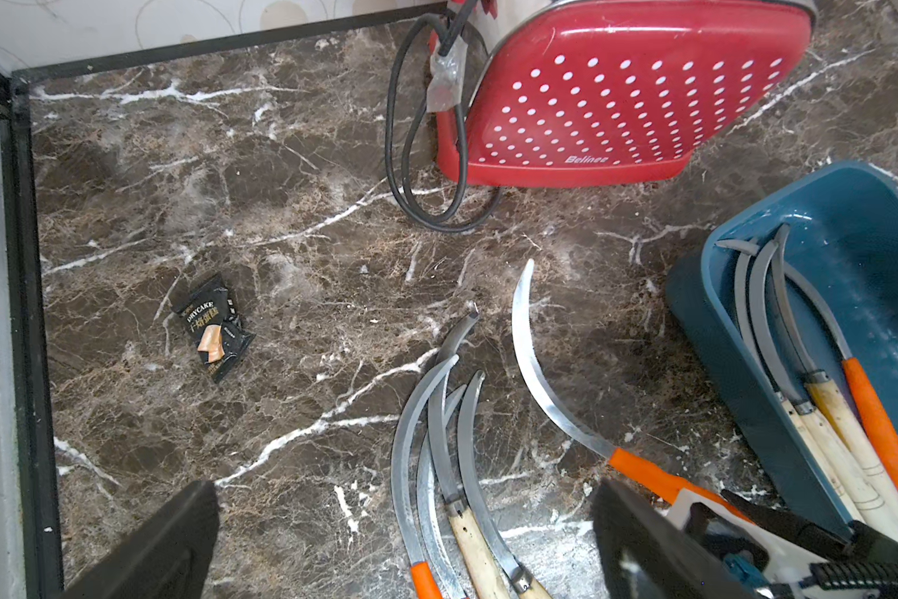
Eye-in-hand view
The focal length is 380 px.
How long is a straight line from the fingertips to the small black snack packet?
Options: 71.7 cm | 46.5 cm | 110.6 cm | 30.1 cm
30.1 cm
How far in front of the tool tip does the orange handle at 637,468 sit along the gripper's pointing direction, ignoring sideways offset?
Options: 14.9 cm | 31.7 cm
14.9 cm
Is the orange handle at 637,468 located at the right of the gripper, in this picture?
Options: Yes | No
Yes
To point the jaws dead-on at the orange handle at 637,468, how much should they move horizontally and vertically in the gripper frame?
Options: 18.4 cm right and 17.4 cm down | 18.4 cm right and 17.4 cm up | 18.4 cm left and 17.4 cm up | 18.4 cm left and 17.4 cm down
18.4 cm right and 17.4 cm down
